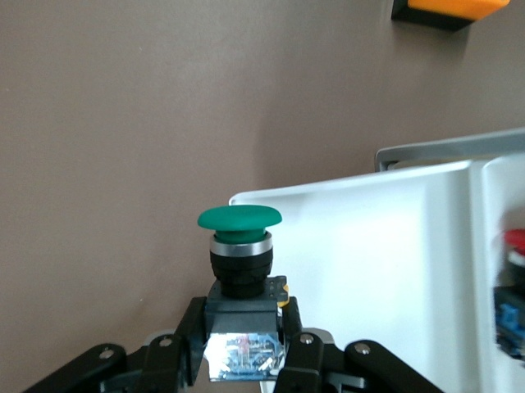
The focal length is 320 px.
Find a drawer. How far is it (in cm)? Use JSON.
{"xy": [369, 246], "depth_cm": 26.7}
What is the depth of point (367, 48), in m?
0.328
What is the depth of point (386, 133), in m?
0.343
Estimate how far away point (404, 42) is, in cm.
33.0
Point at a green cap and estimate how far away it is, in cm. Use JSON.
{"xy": [239, 217], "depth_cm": 14.0}
